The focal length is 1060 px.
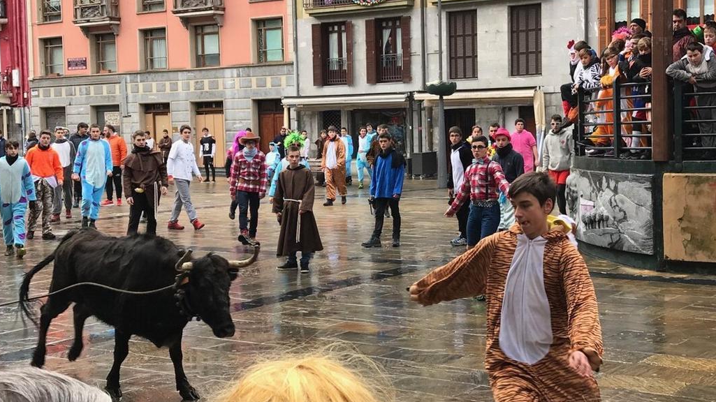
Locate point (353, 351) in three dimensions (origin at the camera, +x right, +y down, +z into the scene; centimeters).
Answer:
(-1, 39, 275)

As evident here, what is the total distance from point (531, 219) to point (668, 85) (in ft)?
26.5

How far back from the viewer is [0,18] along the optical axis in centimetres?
4603

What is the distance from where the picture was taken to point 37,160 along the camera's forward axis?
1787 cm

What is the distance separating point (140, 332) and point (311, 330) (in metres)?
2.39

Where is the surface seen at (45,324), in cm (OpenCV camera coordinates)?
(-229, 91, 784)

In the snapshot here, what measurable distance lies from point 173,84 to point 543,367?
3850 centimetres

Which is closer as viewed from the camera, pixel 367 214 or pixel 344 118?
pixel 367 214

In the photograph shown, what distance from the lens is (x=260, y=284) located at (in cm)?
1210

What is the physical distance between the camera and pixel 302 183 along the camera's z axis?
1347cm

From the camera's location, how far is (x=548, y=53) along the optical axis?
3295 cm

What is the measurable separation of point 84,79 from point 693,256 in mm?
36133

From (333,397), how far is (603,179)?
1174 cm

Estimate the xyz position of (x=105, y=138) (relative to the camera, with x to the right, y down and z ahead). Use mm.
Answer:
(-5626, -1392, 23713)

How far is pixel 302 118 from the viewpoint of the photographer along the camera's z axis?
3856cm

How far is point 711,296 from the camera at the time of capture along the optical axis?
10.5 m

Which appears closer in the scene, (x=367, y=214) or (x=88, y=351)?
(x=88, y=351)

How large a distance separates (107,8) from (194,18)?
3860 millimetres

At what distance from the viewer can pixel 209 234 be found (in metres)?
17.6

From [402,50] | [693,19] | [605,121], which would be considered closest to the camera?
[605,121]

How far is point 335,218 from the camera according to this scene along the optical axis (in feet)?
66.4

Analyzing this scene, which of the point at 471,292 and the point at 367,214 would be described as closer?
the point at 471,292

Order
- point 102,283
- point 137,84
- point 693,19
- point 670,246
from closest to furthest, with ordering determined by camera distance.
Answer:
point 102,283 → point 670,246 → point 693,19 → point 137,84
